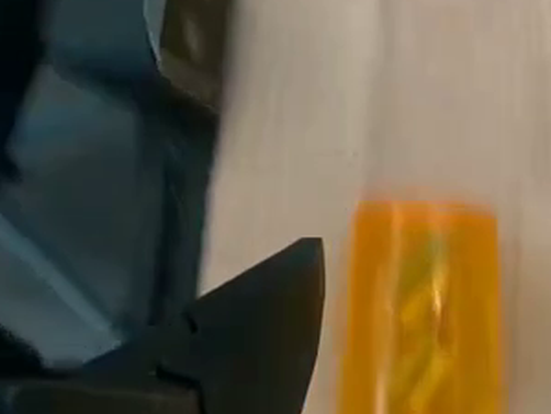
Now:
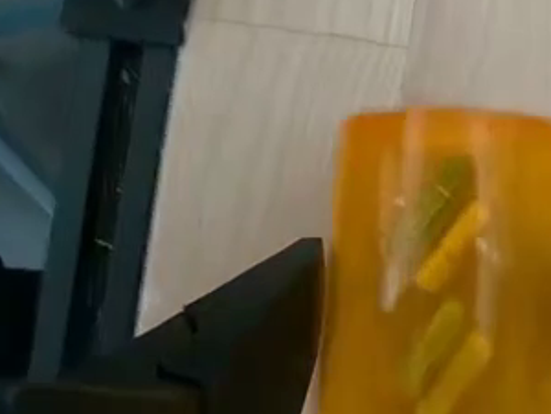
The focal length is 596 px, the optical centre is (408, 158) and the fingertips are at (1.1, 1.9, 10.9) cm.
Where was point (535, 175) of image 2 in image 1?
[476, 247]
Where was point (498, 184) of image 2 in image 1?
[452, 253]
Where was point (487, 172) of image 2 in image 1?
[445, 244]
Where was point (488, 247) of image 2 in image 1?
[448, 296]
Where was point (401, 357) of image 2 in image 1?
[390, 371]
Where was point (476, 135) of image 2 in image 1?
[438, 218]
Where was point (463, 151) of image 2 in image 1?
[429, 230]
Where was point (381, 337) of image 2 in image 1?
[377, 360]
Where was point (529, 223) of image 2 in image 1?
[473, 280]
